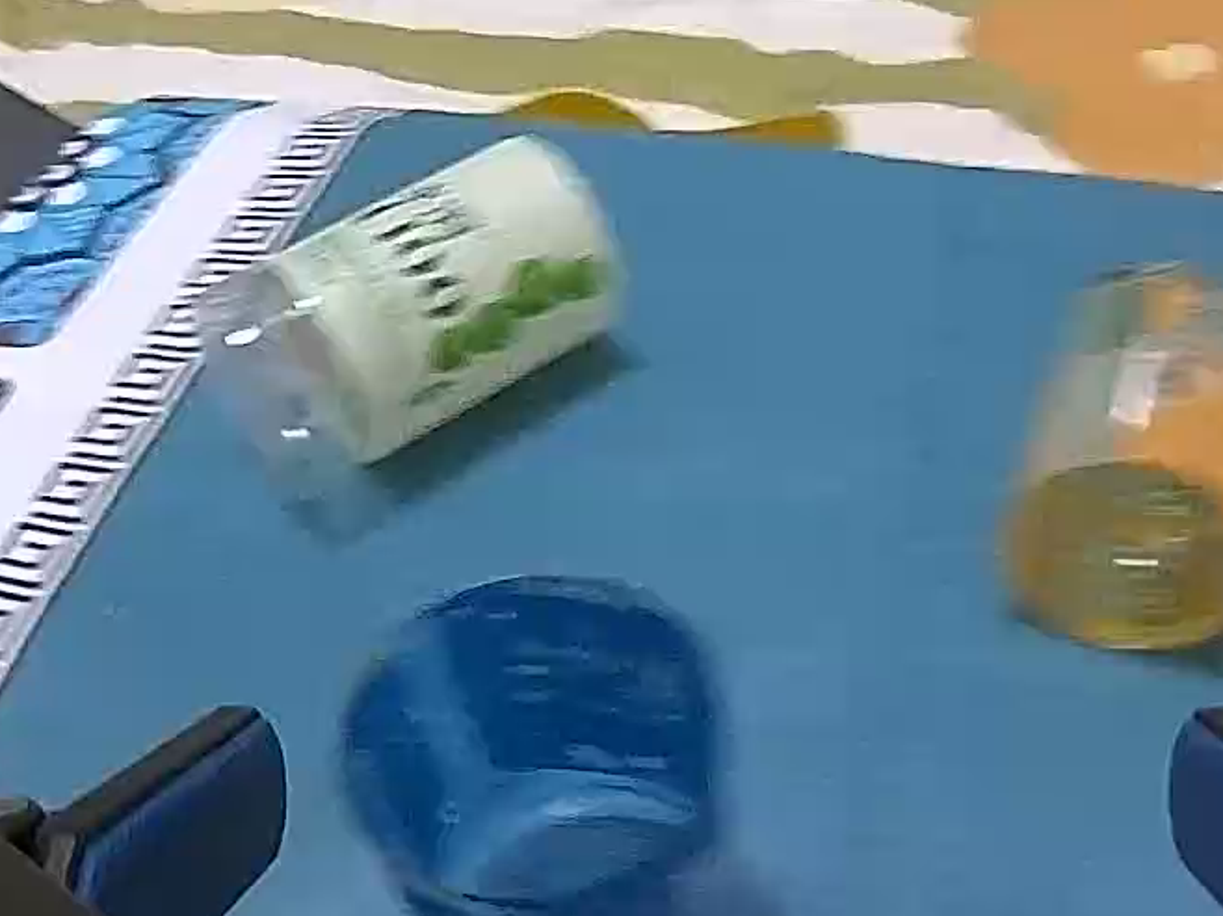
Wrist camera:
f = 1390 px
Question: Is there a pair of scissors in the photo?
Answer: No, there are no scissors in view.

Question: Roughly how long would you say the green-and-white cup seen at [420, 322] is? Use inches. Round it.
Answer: Around 4 inches.

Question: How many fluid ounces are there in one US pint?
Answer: There are 16 US fluid ounces in one US pint.

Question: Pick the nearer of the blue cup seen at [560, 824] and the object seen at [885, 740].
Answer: The blue cup.

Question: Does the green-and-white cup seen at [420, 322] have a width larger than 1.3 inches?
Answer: Yes.

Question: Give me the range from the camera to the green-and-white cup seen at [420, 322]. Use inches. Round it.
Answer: Around 14 inches.

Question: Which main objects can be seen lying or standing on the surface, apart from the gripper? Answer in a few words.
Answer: Blue cup, white-and-green cup, clear amber-tinted cup

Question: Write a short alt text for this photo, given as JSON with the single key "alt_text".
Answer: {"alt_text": "Wrist-camera view of several cups on a blue surface, with gripper fingers at the lower edges"}

